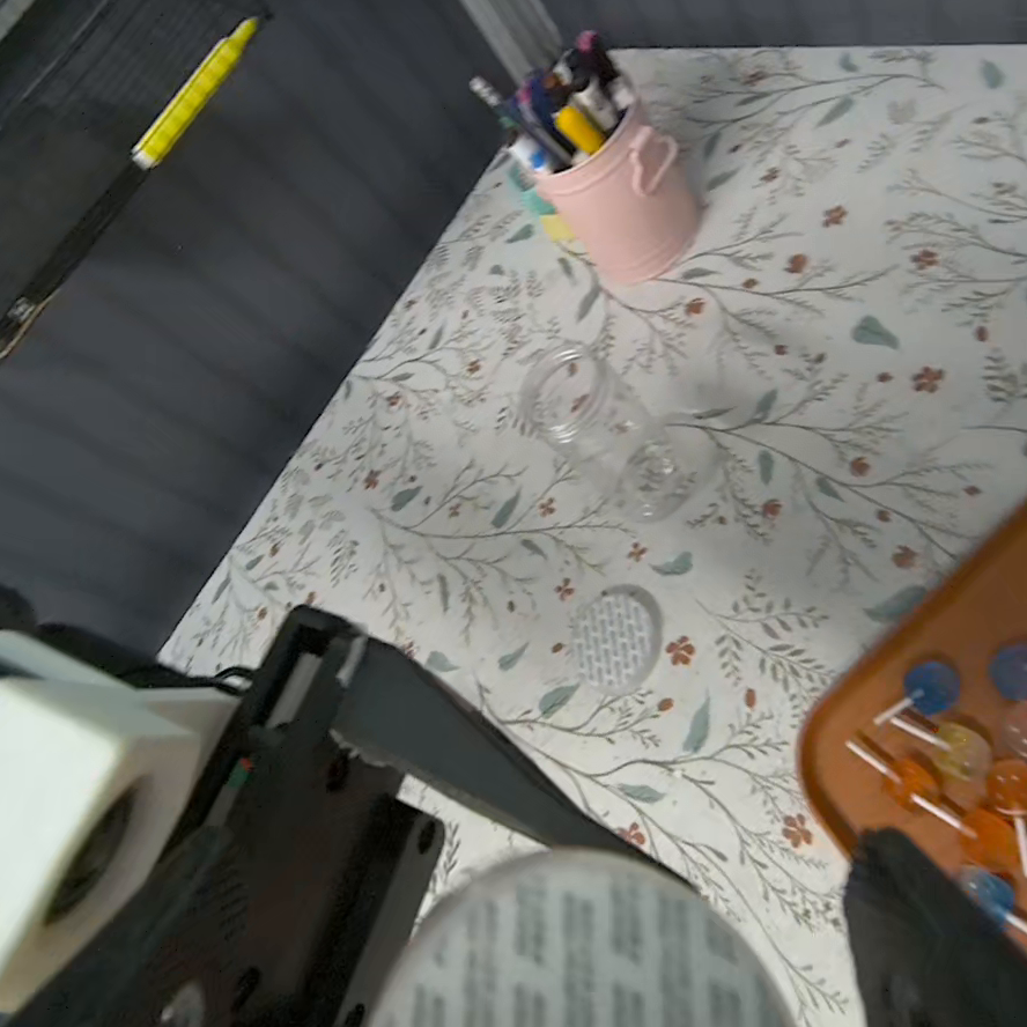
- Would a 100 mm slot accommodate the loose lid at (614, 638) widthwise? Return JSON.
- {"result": true}
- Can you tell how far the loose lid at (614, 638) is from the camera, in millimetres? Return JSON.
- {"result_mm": 464}
